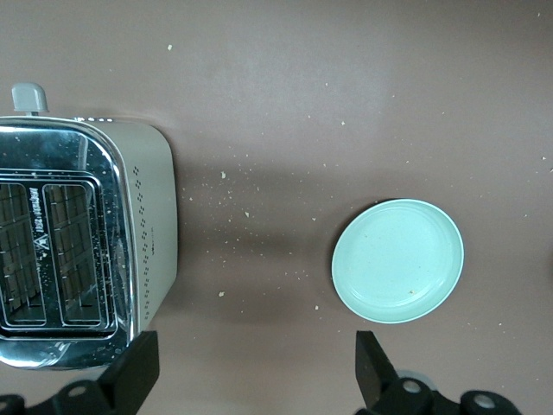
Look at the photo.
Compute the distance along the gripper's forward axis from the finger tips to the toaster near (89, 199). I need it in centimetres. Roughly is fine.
13 cm
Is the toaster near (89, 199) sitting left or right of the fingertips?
left
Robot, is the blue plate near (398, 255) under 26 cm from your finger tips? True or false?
false
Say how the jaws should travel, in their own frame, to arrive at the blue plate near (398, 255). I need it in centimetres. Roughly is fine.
right 19 cm, down 4 cm and forward 35 cm
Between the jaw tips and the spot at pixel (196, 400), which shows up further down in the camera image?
the spot at pixel (196, 400)
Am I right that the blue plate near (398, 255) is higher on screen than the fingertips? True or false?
true
